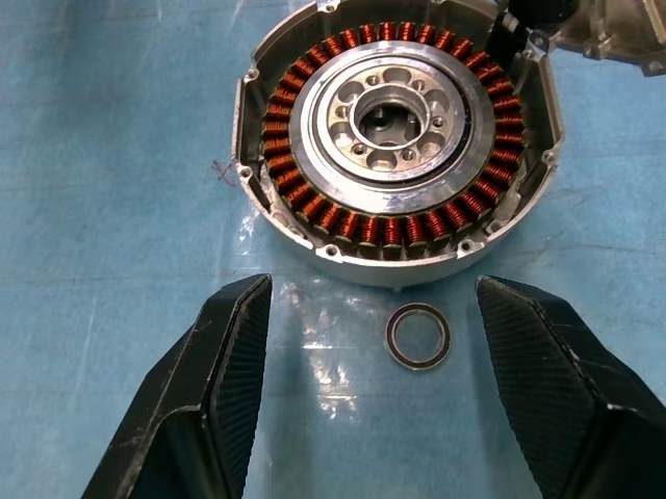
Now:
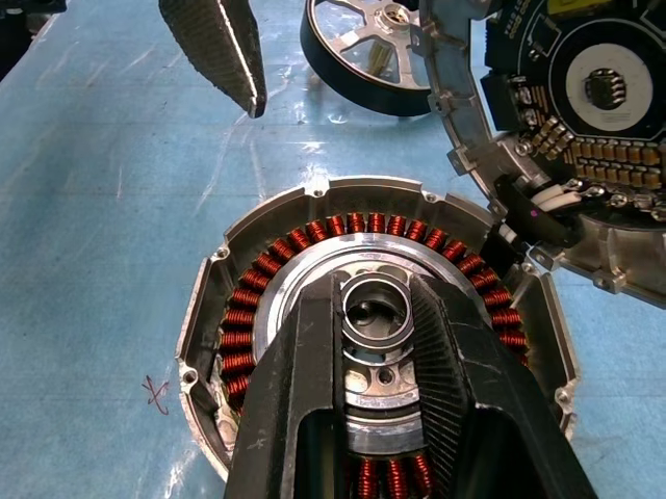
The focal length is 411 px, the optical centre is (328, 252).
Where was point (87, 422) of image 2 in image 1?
[176, 194]
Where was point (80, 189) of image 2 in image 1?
[125, 13]
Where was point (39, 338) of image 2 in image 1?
[125, 139]
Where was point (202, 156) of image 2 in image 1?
out of view
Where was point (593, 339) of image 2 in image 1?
[595, 112]
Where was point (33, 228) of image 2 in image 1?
[95, 52]
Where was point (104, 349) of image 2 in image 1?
[177, 143]
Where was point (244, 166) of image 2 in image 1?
out of view
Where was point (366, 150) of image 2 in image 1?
out of view
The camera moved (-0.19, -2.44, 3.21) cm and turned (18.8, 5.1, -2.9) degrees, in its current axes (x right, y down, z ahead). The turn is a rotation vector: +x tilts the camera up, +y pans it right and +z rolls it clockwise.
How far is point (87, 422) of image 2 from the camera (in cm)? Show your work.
In image 1: (176, 194)
Lens distortion: small
Without the rotation = (176, 194) rotated by (-18.8, -5.1, 2.9) degrees = (132, 322)
Shift in y = 322 − 422 = -100 px
Pixels from centre = 322 − 252 = 70 px
Depth = (focal length × move down − pixels from centre × move ahead) / shift = (411 × (-2.44) − 70 × 3.21) / (-100) = (-1002.84 − 224.7) / (-100) = -1227.54 / (-100) = 12.3 cm
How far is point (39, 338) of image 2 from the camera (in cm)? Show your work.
In image 1: (125, 139)
Lens distortion: small
Without the rotation = (125, 139) rotated by (-18.8, -5.1, 2.9) degrees = (89, 264)
Shift in y = 264 − 338 = -74 px
Pixels from centre = 264 − 252 = 12 px
Depth = (focal length × move down − pixels from centre × move ahead) / shift = (411 × (-2.44) − 12 × 3.21) / (-74) = (-1002.84 − 38.52) / (-74) = -1041.36 / (-74) = 14.1 cm
